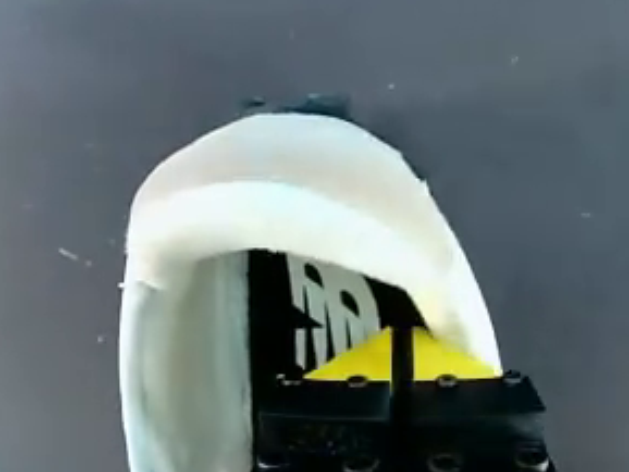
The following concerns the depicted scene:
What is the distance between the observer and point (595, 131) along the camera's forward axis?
0.165 meters

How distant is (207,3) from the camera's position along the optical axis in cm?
18.3

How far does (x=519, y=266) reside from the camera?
0.553 feet

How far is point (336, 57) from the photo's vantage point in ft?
0.580

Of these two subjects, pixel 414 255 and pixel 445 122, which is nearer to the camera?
pixel 414 255

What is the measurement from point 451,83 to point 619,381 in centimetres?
15.1

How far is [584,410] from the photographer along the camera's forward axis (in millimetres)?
165

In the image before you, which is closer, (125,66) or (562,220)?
(562,220)

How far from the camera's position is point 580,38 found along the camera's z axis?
0.165 metres

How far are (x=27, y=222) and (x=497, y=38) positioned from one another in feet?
0.762

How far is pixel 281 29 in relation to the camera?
17.9cm

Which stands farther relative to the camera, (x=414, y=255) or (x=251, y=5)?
(x=251, y=5)

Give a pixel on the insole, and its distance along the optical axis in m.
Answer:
(307, 314), 0.130 m

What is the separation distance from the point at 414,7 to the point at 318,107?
0.198ft

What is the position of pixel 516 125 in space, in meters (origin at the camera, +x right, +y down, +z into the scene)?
(0.081, -0.044, 0.169)

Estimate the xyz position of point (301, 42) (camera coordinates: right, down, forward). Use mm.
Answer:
(-7, -79, 178)

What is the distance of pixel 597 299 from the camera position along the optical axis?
0.165 metres

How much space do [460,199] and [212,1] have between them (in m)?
0.137
